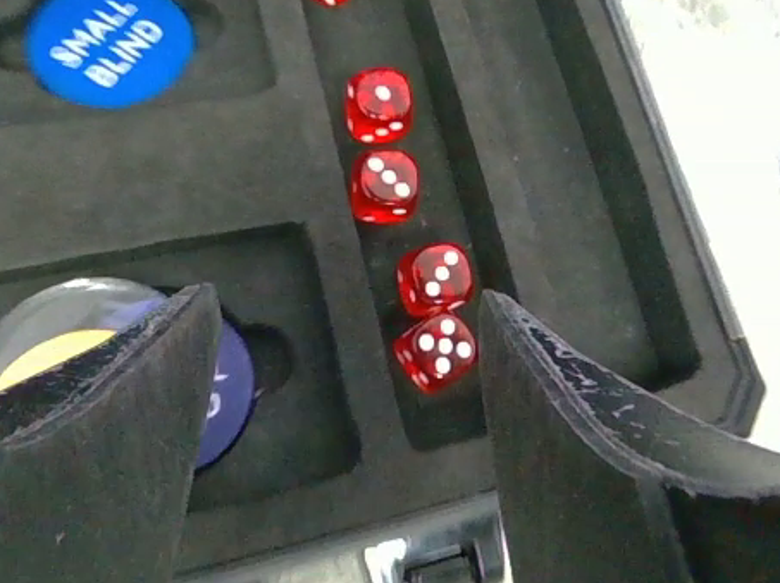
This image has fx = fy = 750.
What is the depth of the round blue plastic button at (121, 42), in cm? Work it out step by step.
True size ~ 4.9 cm
Endpoints: (26, 42), (193, 42)
Size in pixels = 193 - 26 = 167 px
Depth = focal length * true size / size in pixels = 750 * 4.9 / 167 = 22.0 cm
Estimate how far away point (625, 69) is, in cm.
24.3
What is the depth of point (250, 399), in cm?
20.0
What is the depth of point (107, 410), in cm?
8.8
